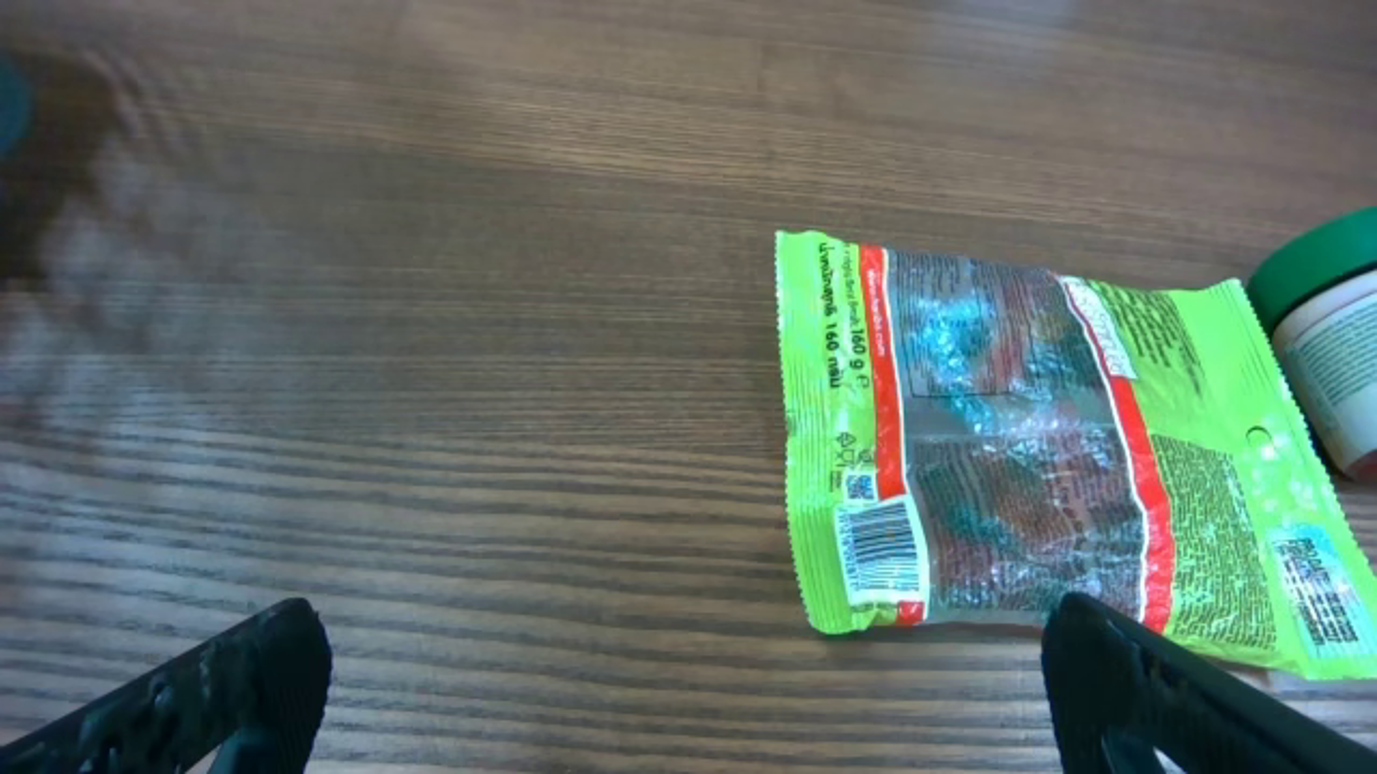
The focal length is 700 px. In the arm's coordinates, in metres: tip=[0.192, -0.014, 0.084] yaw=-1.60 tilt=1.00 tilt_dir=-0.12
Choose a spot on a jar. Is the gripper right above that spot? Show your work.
Jar: pixel (1313, 287)
Where the gripper would land: (627, 712)
Gap right in the picture ~ 0.238 m
Gap up in the picture ~ 0.142 m
Picture right, in the arm's axes = (cos(yaw), sin(yaw)) = (cos(-1.60), sin(-1.60)) = (-0.029, -1.000)
Picture up, in the arm's axes = (-sin(yaw), cos(yaw)) = (1.000, -0.029)
Move = gap right * picture right + gap up * picture up = 0.238 * (-0.029, -1.000) + 0.142 * (1.000, -0.029) = (0.135, -0.242) m
New position = tip + move = (0.192, -0.014) + (0.135, -0.242) = (0.327, -0.256) m
Distance to move = sqrt(0.135**2 + (-0.242)**2) = 0.277 m
Lined up (within 0.02 m)? 0.277 >= 0.02, so no
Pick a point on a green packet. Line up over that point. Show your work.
Green packet: pixel (1048, 441)
Where the gripper would land: (627, 712)
Gap right in the picture ~ 0.122 m
Gap up in the picture ~ 0.075 m
Picture right, in the arm's axes = (cos(yaw), sin(yaw)) = (cos(-1.60), sin(-1.60)) = (-0.029, -1.000)
Picture up, in the arm's axes = (-sin(yaw), cos(yaw)) = (1.000, -0.029)
Move = gap right * picture right + gap up * picture up = 0.122 * (-0.029, -1.000) + 0.075 * (1.000, -0.029) = (0.071, -0.124) m
New position = tip + move = (0.192, -0.014) + (0.071, -0.124) = (0.263, -0.138) m
Distance to move = sqrt(0.071**2 + (-0.124)**2) = 0.143 m
Lined up already (within 0.02 m)? 0.143 >= 0.02, so no
